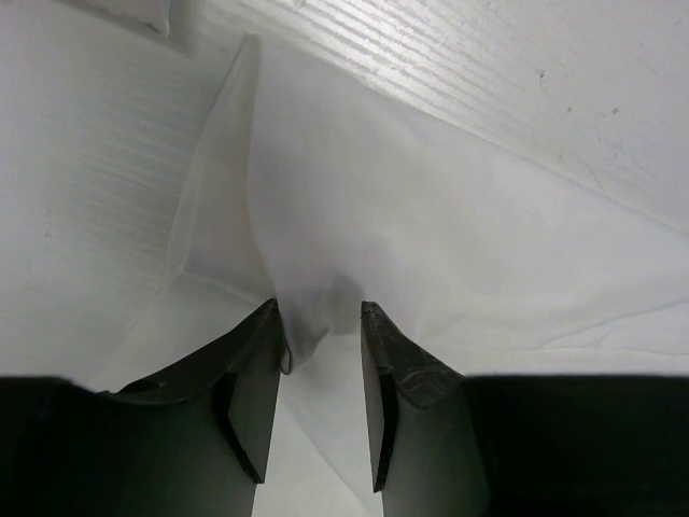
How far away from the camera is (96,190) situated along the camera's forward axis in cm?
15.2

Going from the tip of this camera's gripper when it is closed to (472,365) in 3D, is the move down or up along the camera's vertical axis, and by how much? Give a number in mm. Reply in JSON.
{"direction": "down", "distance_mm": 37}

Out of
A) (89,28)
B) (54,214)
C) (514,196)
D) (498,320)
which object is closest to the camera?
(89,28)

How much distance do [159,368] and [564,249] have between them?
7.09 inches

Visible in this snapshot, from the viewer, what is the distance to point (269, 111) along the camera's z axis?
148mm

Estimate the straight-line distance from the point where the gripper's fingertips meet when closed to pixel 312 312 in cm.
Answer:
3.3

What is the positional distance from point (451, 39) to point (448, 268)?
91 mm

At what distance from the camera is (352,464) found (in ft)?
0.709

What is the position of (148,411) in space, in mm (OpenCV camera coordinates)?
(-25, 20, 55)

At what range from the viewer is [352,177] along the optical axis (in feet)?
0.528

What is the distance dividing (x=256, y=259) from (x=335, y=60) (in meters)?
0.079

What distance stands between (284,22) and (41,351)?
16.4 cm

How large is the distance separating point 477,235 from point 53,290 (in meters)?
0.177

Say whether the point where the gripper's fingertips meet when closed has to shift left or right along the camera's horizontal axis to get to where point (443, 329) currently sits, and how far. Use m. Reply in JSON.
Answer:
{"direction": "right", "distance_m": 0.057}

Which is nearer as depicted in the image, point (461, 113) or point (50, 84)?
point (50, 84)

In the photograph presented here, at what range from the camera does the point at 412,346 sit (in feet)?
0.326

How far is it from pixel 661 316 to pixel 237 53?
24.2cm

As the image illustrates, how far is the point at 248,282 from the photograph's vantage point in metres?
0.175

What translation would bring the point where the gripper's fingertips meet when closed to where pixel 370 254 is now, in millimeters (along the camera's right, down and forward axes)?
(20, -20, 26)

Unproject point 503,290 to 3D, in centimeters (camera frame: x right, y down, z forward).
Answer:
(7.9, 1.3, 19.9)

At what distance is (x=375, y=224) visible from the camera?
0.171m

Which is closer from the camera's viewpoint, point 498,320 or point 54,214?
point 54,214

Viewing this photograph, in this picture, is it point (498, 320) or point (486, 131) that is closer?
point (486, 131)

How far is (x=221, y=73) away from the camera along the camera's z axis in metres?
0.141

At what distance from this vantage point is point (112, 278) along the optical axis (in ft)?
0.554

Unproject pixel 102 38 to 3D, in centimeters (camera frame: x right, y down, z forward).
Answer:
(-7.4, -7.1, 13.2)

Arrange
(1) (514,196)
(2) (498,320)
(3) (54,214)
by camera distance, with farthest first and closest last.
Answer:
(2) (498,320), (1) (514,196), (3) (54,214)
